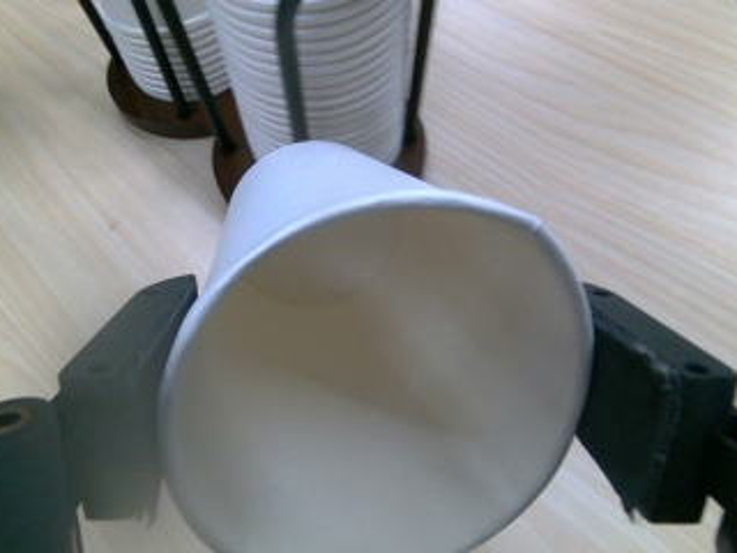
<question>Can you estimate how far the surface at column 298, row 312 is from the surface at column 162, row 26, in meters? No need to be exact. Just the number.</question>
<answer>0.17</answer>
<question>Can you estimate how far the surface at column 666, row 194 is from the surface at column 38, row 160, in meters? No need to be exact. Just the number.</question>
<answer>0.33</answer>
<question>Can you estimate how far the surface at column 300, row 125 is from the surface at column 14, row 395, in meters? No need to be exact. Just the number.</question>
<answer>0.17</answer>
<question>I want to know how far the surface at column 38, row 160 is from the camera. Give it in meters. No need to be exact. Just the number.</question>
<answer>0.26</answer>
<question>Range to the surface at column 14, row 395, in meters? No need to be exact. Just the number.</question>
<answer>0.20</answer>
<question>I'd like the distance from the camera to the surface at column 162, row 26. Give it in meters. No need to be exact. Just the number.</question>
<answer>0.23</answer>
